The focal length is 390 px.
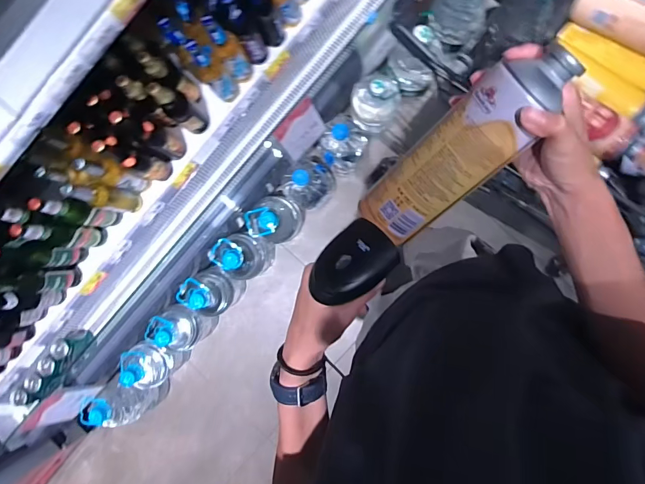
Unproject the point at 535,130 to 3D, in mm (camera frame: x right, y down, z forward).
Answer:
(184, -97, 342)

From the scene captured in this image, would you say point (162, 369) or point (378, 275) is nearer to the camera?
point (378, 275)

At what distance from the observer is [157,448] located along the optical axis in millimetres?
1646

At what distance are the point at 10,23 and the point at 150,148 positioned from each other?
0.369 meters

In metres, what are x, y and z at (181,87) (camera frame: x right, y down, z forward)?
(-0.381, -0.417, 1.065)

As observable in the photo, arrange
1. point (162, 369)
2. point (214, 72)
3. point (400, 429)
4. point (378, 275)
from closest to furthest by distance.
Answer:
point (400, 429) < point (378, 275) < point (214, 72) < point (162, 369)

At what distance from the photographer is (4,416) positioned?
1312mm

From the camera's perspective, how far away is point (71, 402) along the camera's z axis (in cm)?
131.7

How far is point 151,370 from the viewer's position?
1385 mm

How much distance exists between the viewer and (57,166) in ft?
3.330

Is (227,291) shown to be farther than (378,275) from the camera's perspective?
Yes

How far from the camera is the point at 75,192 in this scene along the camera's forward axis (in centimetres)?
96.9

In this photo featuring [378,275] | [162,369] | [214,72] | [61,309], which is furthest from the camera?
[162,369]

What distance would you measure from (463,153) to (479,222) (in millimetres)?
1230

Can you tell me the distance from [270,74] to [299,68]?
0.108 meters

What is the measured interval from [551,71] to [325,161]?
1.147 m

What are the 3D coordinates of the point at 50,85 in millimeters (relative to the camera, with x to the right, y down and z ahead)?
(-547, -314, 792)

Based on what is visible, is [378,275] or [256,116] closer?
[378,275]

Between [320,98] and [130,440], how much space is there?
1556mm

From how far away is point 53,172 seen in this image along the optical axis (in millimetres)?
1010

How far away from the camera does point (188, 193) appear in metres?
1.264

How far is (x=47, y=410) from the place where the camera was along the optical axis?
1243 mm

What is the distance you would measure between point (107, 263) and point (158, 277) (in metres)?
0.170
